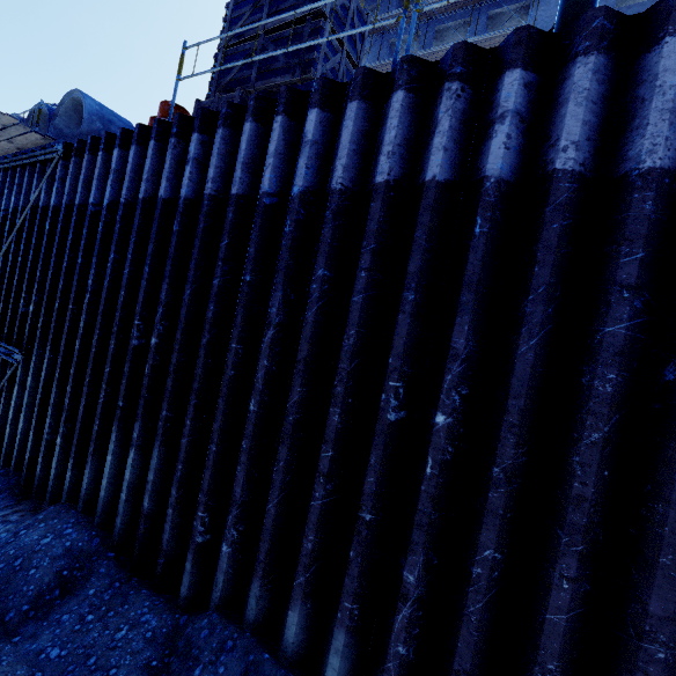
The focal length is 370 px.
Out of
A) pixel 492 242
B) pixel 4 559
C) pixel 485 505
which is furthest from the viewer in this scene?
pixel 4 559

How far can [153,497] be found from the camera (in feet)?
15.5

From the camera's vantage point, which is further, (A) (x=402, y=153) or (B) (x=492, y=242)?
(A) (x=402, y=153)

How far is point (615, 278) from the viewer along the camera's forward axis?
257 cm

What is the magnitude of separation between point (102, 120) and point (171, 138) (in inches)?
181

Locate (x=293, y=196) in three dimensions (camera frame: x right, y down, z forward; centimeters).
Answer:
(-49, -154, 410)

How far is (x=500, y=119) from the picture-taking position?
3.09 metres

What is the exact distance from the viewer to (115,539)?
195 inches

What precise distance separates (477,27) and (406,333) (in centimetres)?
3578

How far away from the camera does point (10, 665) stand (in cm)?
358

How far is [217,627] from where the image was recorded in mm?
3684

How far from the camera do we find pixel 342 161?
12.6 feet

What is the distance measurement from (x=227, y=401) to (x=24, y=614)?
11.2ft

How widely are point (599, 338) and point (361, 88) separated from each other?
323 centimetres

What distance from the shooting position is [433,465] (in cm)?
300

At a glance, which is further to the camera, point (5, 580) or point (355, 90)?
point (5, 580)

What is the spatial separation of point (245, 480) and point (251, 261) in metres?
2.47

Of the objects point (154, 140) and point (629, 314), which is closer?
point (629, 314)

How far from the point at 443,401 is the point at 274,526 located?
218 centimetres

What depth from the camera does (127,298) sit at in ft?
18.3

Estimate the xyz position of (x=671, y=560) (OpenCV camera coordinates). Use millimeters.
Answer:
(2025, 1358, 2231)

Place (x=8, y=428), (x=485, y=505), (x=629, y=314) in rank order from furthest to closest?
1. (x=8, y=428)
2. (x=485, y=505)
3. (x=629, y=314)

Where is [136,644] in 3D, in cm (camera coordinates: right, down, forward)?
(-213, 324, 378)
